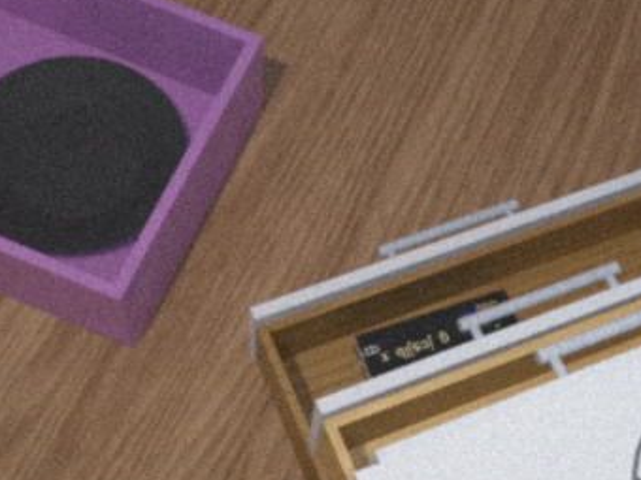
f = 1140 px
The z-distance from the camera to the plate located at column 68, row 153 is 1.172 meters.
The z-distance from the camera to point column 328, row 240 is 1.153 meters.
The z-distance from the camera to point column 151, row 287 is 1.068 meters.
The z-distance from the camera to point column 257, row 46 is 1.105 meters.
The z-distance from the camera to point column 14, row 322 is 1.095 meters.
